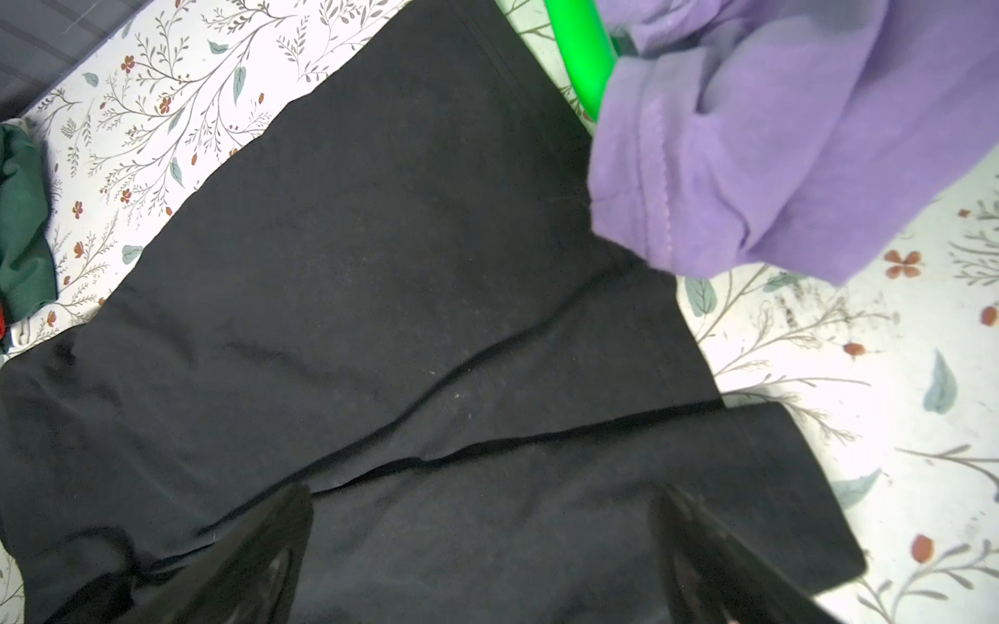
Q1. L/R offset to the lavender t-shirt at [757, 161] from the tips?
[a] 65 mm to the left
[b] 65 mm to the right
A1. b

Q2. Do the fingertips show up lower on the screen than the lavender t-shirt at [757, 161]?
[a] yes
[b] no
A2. a

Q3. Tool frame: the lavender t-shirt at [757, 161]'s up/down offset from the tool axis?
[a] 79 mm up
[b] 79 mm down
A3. a

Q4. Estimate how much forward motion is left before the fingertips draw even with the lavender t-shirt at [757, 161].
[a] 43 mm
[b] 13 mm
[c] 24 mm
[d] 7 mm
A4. c

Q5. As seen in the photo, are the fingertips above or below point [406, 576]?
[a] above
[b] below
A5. a

